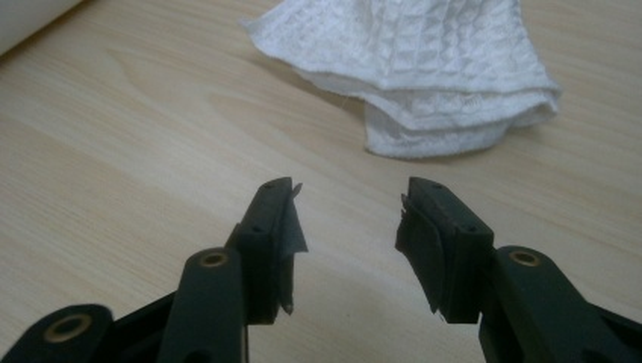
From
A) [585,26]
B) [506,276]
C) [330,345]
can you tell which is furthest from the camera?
[585,26]

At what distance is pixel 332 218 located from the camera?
0.554 feet

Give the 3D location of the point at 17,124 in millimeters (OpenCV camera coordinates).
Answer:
(-186, -35, 200)

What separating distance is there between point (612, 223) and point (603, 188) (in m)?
0.019

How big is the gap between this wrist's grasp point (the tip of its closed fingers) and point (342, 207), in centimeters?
5.9

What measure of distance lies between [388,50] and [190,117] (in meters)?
0.125

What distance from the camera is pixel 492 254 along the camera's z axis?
69mm

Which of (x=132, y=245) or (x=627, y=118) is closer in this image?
(x=132, y=245)

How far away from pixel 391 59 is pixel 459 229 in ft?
0.470

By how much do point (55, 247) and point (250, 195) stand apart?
103mm

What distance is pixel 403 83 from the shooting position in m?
0.185

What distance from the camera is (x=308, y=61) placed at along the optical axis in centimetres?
19.9

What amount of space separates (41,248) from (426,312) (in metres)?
0.193

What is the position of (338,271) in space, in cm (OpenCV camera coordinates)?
(0.9, 4.3, 15.8)

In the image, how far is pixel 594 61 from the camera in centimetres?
20.7

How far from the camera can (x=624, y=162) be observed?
0.177 m

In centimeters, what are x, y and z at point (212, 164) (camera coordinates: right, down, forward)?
(-6.0, -1.0, 18.4)

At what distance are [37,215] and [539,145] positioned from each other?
27.7 cm

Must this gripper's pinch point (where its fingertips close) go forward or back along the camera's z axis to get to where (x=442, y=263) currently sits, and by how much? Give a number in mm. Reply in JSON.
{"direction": "back", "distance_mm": 38}

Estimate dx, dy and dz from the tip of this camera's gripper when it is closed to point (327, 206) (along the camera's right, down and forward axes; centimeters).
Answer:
(-0.5, 0.7, 5.9)

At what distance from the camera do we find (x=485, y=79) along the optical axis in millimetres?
186

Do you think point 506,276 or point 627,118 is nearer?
point 506,276

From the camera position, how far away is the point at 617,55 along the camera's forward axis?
0.208m

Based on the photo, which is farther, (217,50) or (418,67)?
(217,50)

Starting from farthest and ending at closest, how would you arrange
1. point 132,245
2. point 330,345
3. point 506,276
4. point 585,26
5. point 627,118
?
point 585,26 > point 627,118 > point 132,245 > point 330,345 > point 506,276

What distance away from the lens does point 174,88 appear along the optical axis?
20.7 cm

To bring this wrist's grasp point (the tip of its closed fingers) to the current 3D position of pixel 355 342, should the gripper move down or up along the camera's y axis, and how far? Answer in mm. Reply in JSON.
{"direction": "down", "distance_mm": 65}
